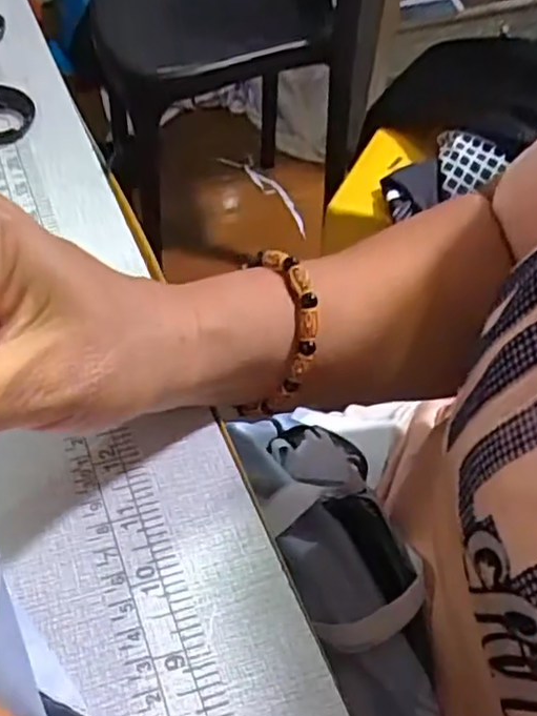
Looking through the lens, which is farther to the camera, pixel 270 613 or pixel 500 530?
pixel 500 530

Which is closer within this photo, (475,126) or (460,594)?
(460,594)

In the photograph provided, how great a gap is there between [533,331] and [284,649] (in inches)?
4.90

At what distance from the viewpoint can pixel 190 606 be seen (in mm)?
196

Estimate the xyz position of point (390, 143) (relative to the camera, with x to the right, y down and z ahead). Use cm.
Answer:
(13.8, -24.5, 92.3)

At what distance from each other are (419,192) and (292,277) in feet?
2.01

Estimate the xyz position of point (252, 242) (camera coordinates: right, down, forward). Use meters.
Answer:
(-0.049, -0.238, 1.590)

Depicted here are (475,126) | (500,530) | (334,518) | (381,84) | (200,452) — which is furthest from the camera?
(381,84)

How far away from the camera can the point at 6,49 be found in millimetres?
434

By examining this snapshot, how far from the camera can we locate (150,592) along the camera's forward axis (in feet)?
0.65

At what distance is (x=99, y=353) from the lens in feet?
0.56

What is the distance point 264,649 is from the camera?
0.620 feet

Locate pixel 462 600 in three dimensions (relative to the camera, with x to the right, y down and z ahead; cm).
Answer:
(7.4, 9.6, 25.5)

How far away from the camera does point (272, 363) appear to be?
9.69 inches

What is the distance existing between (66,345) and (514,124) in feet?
2.45

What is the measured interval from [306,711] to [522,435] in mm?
108

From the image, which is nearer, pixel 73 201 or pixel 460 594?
pixel 460 594

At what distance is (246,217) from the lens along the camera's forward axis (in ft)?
5.19

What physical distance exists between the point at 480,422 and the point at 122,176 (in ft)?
5.26

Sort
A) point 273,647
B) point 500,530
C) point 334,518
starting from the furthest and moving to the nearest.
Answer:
point 334,518 → point 500,530 → point 273,647

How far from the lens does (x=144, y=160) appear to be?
5.611 ft

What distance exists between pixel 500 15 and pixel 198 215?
0.72m

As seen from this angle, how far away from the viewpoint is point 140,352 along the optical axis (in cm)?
18.6
